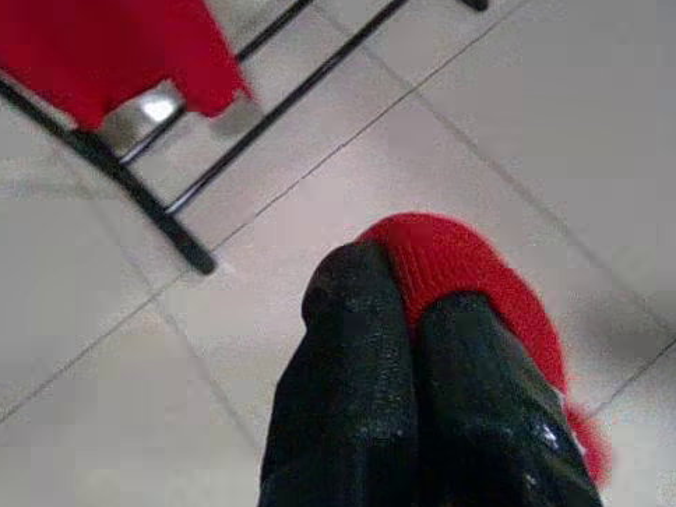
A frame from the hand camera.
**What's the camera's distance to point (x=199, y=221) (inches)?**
Somewhere near 38.0 inches.

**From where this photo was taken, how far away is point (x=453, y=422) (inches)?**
About 2.3 inches from the camera.

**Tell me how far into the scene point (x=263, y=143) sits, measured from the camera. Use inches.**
38.5 inches or so.

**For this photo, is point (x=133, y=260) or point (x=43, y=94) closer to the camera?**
Point (x=43, y=94) is closer to the camera.

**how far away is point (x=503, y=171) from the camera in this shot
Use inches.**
Depth: 34.9 inches.

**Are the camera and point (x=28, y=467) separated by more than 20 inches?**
yes

